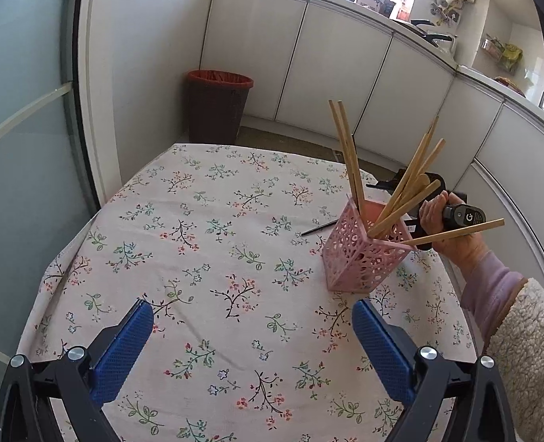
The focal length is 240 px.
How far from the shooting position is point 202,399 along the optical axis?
17.0cm

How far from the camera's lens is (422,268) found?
0.38m

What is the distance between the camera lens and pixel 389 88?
0.95m

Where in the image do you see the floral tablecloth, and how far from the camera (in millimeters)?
(214, 252), 292 millimeters

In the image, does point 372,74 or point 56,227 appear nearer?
point 56,227

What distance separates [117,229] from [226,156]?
0.24m

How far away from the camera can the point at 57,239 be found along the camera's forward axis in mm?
220

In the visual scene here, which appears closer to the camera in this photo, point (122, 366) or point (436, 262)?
point (122, 366)

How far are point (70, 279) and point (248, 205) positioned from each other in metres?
0.27

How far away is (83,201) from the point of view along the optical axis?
0.28 metres

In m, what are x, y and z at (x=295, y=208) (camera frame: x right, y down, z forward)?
(0.037, -0.021, 0.391)

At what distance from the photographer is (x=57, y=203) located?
0.21m

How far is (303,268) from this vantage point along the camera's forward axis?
310mm

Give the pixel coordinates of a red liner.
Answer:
[220, 77]

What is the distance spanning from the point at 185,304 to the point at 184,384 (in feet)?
0.28

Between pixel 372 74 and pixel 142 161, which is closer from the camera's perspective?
pixel 142 161

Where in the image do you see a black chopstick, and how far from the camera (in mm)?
(319, 227), 373 mm

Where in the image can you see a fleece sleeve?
(532,351)

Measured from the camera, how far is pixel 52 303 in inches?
6.67

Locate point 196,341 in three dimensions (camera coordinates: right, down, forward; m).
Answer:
(-0.073, 0.117, 0.210)

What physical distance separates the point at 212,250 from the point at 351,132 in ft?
3.59

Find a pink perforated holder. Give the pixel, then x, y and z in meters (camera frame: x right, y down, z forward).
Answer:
(361, 256), at (0.097, 0.037, 0.249)
